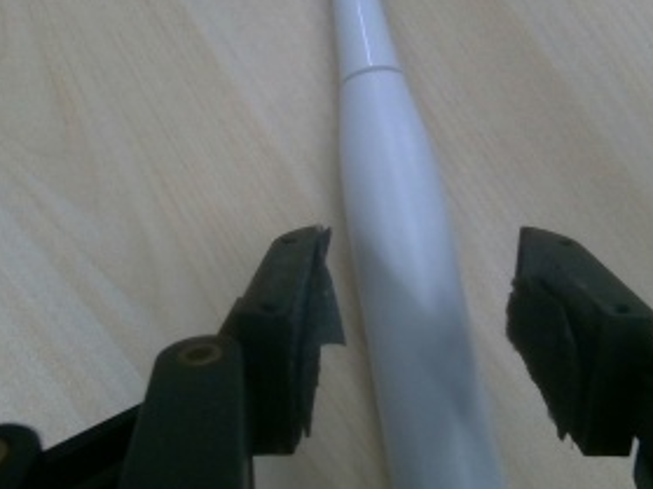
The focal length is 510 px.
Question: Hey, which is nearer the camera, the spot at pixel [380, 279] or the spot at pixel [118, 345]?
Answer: The spot at pixel [380, 279]

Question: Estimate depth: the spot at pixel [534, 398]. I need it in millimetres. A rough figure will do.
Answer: Approximately 135 mm

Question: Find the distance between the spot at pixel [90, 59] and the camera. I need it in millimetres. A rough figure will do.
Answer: Approximately 141 mm

